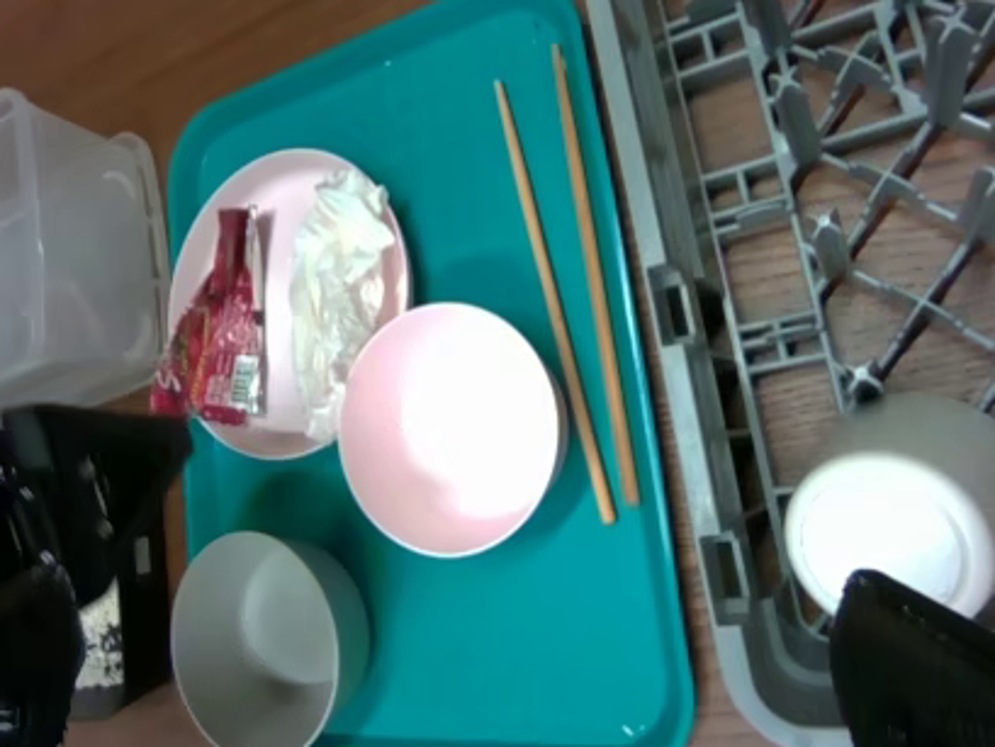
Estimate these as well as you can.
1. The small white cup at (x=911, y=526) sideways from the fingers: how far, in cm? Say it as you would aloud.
thirteen centimetres right
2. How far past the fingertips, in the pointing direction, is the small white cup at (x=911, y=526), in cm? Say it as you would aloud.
eleven centimetres
